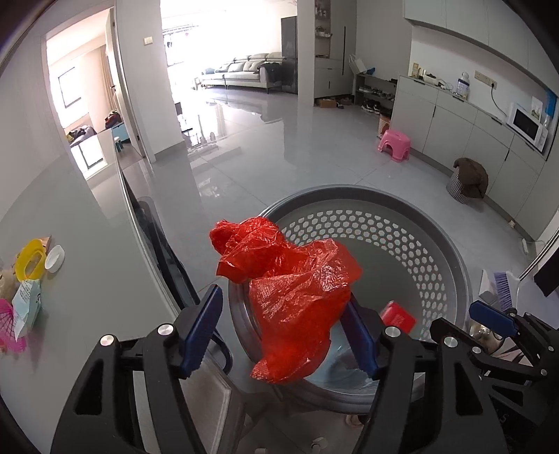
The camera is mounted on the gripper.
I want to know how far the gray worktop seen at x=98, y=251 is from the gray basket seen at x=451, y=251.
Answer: 41.2 cm
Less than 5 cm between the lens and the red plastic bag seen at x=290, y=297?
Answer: No
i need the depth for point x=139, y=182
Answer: 163.8 cm
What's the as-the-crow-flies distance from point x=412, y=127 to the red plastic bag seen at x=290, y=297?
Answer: 231.4 cm
